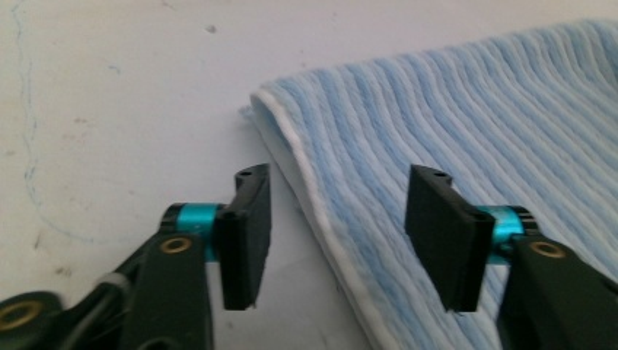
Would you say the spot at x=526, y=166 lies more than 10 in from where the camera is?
nope
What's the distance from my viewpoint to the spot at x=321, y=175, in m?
0.123 m
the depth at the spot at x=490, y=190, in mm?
150 mm
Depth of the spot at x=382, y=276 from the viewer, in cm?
12.1 cm
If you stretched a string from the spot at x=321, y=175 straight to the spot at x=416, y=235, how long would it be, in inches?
1.7 in
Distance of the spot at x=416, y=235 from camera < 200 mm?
yep
